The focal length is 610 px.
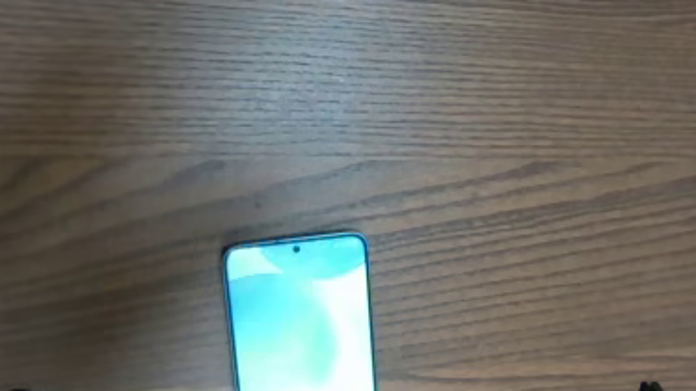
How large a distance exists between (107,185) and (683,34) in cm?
33.5

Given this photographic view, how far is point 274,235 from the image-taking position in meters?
0.312

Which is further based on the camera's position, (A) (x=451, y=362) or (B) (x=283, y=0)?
(A) (x=451, y=362)

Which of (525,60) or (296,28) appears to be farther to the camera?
(525,60)

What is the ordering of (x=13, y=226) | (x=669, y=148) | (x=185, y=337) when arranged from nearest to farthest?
(x=13, y=226) < (x=185, y=337) < (x=669, y=148)

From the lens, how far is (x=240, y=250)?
30.0 centimetres

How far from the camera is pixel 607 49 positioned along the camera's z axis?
348 mm

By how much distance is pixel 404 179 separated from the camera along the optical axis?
1.072 feet

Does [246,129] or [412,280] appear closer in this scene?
[246,129]

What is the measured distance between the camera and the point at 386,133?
321 mm

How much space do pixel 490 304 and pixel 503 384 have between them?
0.051 meters

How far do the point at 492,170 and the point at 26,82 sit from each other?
23.9 cm

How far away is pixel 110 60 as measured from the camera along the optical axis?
0.284 metres

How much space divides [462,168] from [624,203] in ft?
0.356

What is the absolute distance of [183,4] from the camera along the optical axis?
0.289 meters

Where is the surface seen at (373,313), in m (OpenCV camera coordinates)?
(0.014, 0.065, 0.331)

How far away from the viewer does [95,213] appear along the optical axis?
29.0 centimetres

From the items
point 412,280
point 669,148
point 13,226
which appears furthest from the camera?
point 669,148

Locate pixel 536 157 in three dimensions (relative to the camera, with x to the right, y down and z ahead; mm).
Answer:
(107, -21, 344)

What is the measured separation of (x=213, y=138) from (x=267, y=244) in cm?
5.9

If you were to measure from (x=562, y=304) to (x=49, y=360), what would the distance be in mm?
284

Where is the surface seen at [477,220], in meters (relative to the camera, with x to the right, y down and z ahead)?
(0.072, 0.014, 0.340)

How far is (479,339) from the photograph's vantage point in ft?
1.146
